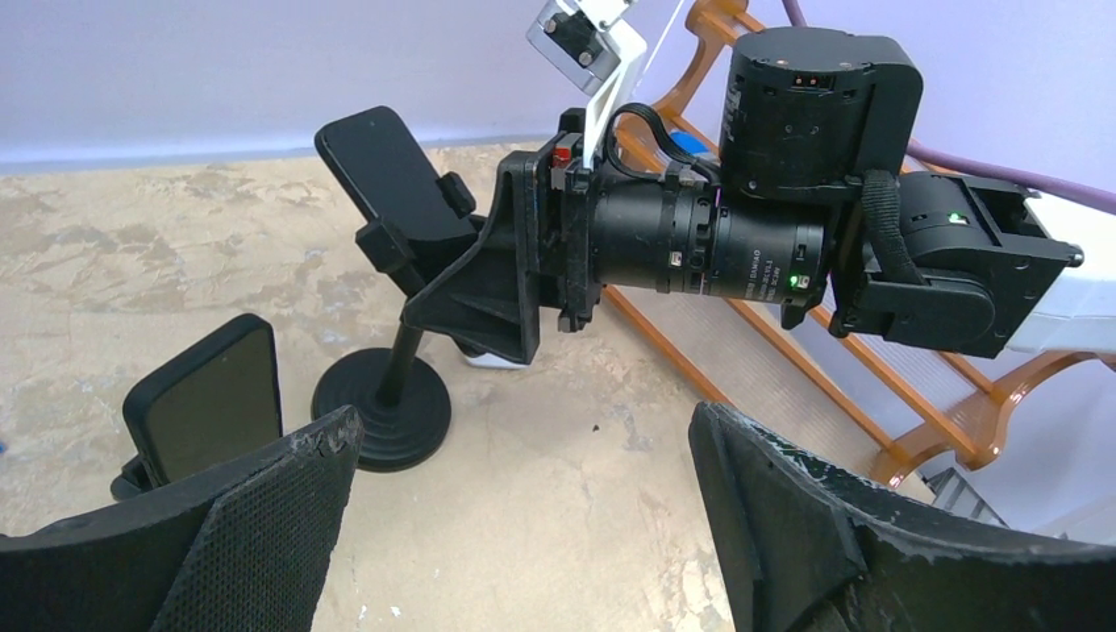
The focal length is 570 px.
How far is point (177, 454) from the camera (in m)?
0.27
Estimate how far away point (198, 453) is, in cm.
28.7
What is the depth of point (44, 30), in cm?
44.0
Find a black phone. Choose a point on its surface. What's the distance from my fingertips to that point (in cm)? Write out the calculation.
Where the fingertips would meet: pixel (536, 417), depth ≈ 14.8 cm
Black phone: pixel (203, 414), depth ≈ 27.5 cm
Ahead = object depth − fingertip depth = 27.5 − 14.8 = 12.7 cm
Right of the fingertips ≈ -17.0 cm
Down from the fingertips ≈ 2.0 cm
Distance = √(ahead² + right² + down²) = √(12.7² + (-17.0)² + 2.0²) = 21.3 cm
